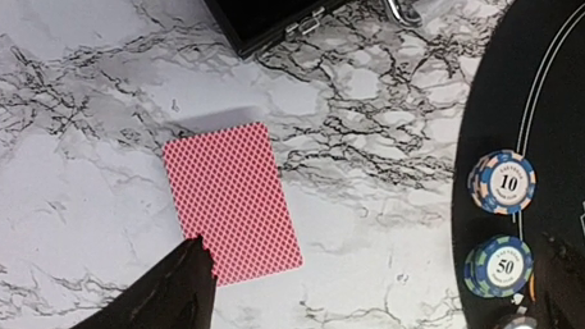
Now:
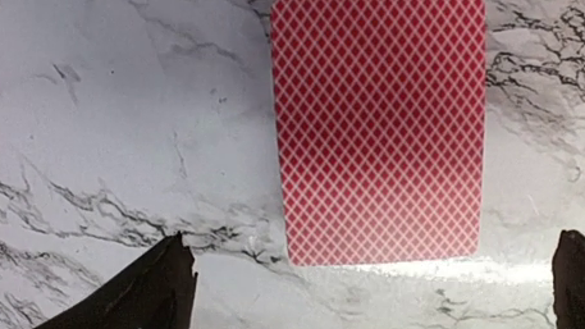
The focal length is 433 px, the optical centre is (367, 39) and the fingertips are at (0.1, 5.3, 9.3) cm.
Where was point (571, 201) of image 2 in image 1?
[368, 230]
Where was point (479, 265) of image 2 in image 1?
[321, 281]
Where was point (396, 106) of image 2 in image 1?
[237, 192]
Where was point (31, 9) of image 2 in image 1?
[28, 171]
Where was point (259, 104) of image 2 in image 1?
[167, 204]
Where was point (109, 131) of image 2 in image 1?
[87, 235]
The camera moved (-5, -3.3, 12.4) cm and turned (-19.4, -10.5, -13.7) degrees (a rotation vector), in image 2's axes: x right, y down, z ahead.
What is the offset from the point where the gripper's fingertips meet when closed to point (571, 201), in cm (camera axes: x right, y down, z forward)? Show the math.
In image 1: (368, 230)
Lens distortion: too large to triangulate
Depth ≈ 15.0 cm
Right of the camera ≈ 8.1 cm
Down from the camera ≈ 6.4 cm
From the fingertips = (right, down, depth) - fingertips = (8.1, 6.4, 15.0) - (0.1, 5.3, 9.3) = (8.0, 1.1, 5.7) cm
Between the fingers? no
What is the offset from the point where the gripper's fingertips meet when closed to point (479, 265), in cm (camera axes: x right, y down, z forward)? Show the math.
In image 1: (321, 281)
Lens distortion: large, but it mostly cancels out here
Without the rotation = (321, 281) rotated by (19.4, 10.5, 13.7) degrees = (368, 107)
Shift in y = 107 - 265 = -158 px
Pixels from centre = 107 - 39 = 68 px
Depth = (focal length * move down - pixels from centre * move ahead) / shift = (433 * (-3.3) - 68 * 12.4) / (-158) = (-1428.9 - 843.2) / (-158) = -2272.1 / (-158) = 14.4 cm
Right of the camera ≈ 4.2 cm
Down from the camera ≈ 8.5 cm
From the fingertips = (right, down, depth) - fingertips = (4.2, 8.5, 14.4) - (0.1, 5.3, 9.3) = (4.1, 3.2, 5.1) cm
Between the fingers? no
